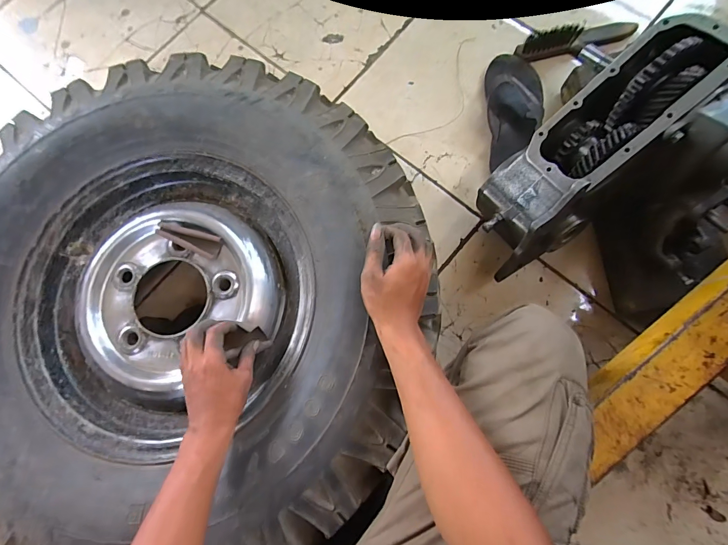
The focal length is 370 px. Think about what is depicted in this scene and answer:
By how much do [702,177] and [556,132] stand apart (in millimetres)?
194

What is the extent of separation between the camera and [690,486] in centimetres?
57.5

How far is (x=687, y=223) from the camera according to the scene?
0.544 metres

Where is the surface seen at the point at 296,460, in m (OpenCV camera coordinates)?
(-0.081, 0.226, 0.439)

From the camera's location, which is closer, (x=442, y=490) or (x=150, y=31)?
(x=442, y=490)

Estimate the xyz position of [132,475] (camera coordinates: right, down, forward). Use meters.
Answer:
(-0.294, 0.259, 0.465)

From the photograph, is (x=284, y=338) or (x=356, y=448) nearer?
(x=356, y=448)

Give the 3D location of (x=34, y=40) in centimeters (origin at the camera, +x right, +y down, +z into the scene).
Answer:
(-71.9, -50.8, 79.8)

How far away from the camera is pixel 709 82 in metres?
0.452

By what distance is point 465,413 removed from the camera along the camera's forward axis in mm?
374

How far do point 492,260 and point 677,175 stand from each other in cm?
28.7

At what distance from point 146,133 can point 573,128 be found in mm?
639

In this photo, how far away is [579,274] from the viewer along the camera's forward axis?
0.672m

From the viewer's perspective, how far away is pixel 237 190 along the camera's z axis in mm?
585

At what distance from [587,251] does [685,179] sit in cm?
18.5

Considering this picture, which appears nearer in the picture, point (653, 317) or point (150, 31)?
point (653, 317)

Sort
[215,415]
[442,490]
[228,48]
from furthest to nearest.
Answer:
[228,48] > [215,415] > [442,490]

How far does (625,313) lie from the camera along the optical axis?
0.616 metres

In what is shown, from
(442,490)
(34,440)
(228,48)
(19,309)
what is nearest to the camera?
(442,490)

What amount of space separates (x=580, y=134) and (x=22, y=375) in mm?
873

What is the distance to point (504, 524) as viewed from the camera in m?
0.302

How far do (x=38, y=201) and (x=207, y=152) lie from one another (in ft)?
0.841

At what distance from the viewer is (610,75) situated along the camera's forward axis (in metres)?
0.509
